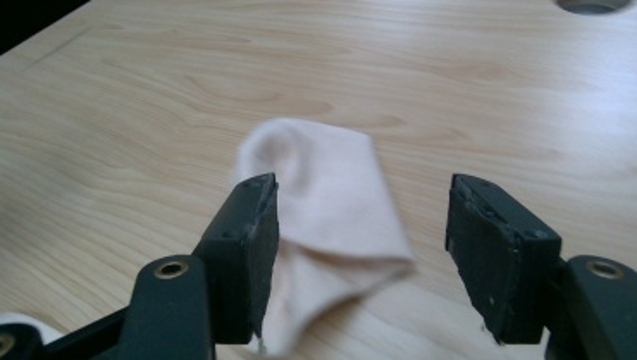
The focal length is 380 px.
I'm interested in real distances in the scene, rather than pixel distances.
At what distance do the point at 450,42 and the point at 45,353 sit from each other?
278 mm

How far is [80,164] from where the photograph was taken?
266 mm

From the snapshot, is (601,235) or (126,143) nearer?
(601,235)

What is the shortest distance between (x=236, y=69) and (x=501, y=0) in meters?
0.216

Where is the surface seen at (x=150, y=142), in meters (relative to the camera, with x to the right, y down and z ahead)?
(-0.116, -0.026, 0.265)

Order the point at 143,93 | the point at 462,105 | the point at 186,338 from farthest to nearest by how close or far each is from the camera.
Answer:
the point at 143,93 > the point at 462,105 > the point at 186,338

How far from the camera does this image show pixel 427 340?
0.141 m

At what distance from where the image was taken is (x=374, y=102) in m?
0.239

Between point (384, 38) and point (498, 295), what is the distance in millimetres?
249

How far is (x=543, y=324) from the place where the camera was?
73mm

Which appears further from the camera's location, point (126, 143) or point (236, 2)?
point (236, 2)

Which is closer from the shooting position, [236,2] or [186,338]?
[186,338]

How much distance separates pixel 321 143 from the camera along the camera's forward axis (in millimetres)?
211

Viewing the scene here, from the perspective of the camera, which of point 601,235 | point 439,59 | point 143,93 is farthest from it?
point 143,93

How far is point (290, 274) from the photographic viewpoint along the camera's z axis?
16.9 centimetres

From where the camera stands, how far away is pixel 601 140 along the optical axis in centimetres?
18.2

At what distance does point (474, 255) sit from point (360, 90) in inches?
7.18

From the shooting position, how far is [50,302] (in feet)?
0.637

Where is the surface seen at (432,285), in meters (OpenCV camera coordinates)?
(0.048, 0.044, 0.155)

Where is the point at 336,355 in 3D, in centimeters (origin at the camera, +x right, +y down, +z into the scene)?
(0.7, 6.9, 14.6)

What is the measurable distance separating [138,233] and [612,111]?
0.872 feet

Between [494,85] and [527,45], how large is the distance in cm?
4.7

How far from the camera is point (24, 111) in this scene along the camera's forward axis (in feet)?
1.103
